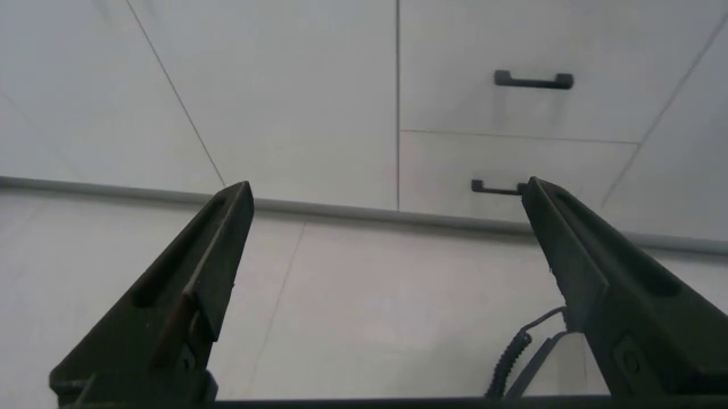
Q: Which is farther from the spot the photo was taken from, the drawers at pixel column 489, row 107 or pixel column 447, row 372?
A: pixel column 447, row 372
